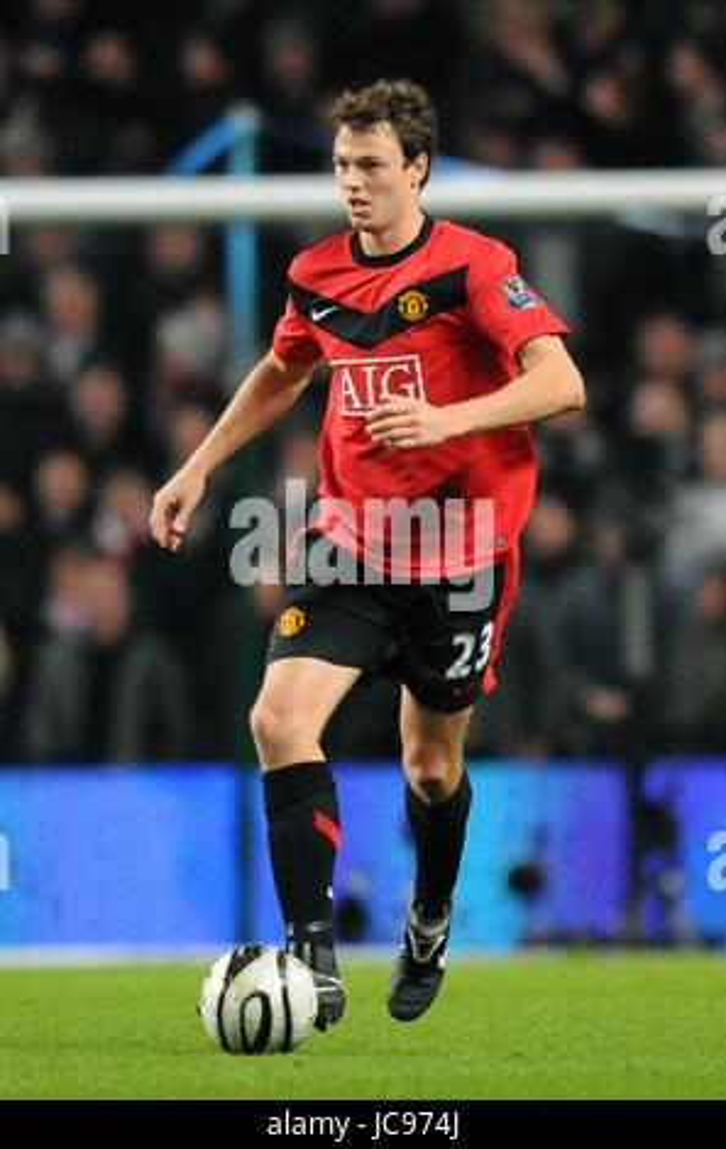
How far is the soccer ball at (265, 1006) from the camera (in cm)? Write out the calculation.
Edges: (198, 1000), (318, 1000)
Physical span ≈ 23.0 cm
Span in the image = 318 - 198 = 120 px
Focal length ≈ 5570 px
Distance from the camera = focal length × physical span / span in the image = 5570 × 23.0 / 120 = 1067.6 cm
